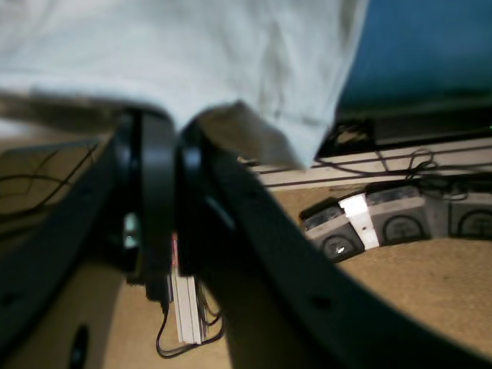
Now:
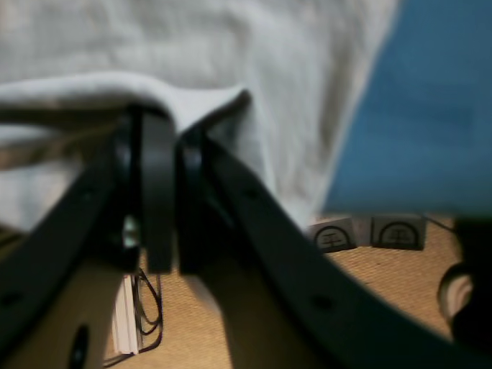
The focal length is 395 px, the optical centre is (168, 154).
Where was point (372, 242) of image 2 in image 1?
[450, 232]
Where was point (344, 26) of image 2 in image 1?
out of view
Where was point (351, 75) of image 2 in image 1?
out of view
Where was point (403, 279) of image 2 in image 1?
[489, 274]
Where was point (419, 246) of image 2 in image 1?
out of view
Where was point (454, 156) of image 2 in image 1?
[469, 36]
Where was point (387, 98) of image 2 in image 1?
out of view
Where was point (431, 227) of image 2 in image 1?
out of view
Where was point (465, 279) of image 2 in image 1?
out of view
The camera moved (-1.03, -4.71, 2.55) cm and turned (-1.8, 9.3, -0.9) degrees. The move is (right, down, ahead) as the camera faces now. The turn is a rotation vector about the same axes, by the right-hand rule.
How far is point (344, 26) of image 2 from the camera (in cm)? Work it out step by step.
Same point in image 1: out of view, so can't triangulate
Depth ≈ 13.3 cm
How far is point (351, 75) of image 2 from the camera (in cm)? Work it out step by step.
Same point in image 1: out of view, so can't triangulate
Depth ≈ 13.5 cm
